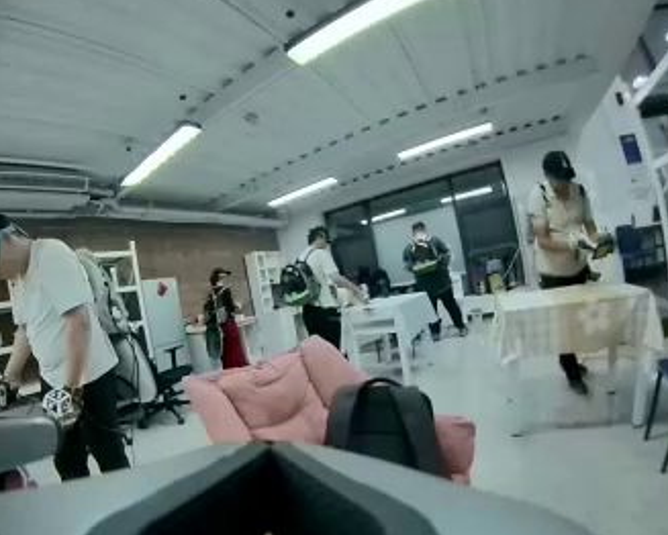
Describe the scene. Several people wearing caps and backpacks are standing around a large, bright room, some of them working at tables. There is a pink seat in the foreground, with shelves, a brick wall and dark-framed windows further back. Long lights run across the white ceiling.
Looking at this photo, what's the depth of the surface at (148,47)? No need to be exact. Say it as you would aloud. one hundred sixty-two centimetres
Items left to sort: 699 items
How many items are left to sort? There are 699 items left to sort.
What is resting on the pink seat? A dark backpack is resting on the pink seat.
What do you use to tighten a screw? A screwdriver
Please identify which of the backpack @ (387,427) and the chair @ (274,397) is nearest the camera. the backpack
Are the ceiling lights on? Yes, the ceiling lights are on.
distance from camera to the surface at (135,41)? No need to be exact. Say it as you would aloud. one hundred fifty-three centimetres
